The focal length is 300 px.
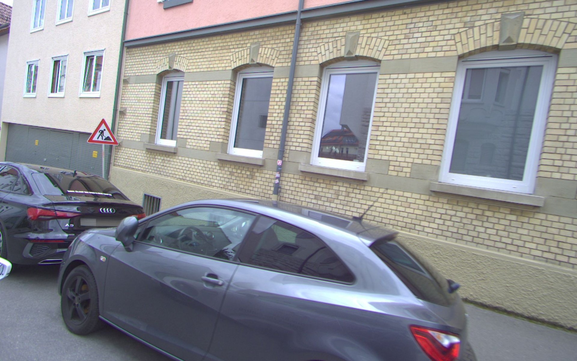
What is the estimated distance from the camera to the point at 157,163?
8221mm

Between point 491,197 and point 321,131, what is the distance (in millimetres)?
3075

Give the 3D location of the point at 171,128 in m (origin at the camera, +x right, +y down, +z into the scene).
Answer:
(-4.17, -2.03, 10.43)

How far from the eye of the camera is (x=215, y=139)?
7.08m

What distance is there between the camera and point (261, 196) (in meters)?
6.33

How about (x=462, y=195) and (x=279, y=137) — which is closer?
(x=462, y=195)

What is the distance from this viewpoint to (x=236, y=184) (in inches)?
264

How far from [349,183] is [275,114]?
215cm

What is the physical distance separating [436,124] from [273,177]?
314 centimetres

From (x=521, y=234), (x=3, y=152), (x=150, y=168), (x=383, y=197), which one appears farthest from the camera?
(x=3, y=152)

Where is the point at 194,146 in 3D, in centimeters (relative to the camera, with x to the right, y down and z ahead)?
(-240, -103, 747)

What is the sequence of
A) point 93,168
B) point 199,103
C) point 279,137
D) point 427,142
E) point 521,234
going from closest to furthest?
point 521,234, point 427,142, point 279,137, point 199,103, point 93,168

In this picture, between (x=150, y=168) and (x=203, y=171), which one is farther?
(x=150, y=168)

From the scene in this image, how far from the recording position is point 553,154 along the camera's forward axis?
3914mm

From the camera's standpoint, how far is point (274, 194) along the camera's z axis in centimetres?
600

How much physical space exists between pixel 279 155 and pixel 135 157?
5.12 metres

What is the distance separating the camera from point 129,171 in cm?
884

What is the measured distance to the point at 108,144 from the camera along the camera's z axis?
8866 mm

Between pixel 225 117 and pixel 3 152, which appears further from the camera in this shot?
pixel 3 152

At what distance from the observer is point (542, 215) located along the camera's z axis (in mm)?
3975

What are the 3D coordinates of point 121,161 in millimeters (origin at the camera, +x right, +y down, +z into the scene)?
(-5179, -802, 9116)

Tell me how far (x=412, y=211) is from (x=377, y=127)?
1.48m

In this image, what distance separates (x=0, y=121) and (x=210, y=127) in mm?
18191
